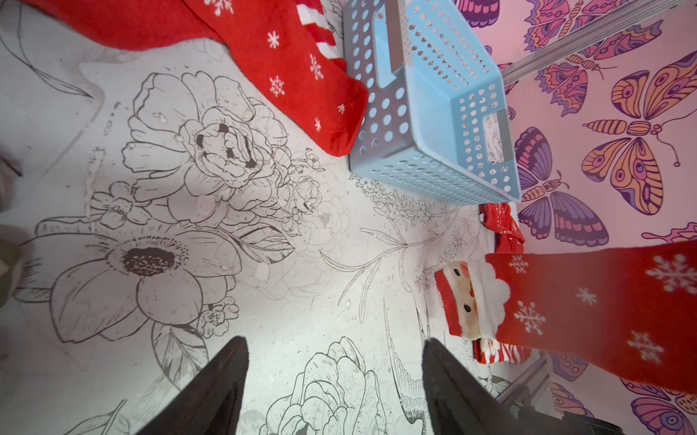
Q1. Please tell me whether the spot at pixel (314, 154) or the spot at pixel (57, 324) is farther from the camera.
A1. the spot at pixel (314, 154)

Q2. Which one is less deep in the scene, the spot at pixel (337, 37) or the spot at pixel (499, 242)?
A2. the spot at pixel (337, 37)

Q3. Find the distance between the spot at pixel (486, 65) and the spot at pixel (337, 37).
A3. 253 mm

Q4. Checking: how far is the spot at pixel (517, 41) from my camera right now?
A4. 647 mm

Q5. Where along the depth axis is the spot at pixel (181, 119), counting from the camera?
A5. 158 mm

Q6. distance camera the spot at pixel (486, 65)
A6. 374 mm

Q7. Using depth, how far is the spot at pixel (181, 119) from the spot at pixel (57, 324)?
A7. 118 mm

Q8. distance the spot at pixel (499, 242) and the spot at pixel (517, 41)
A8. 524 mm

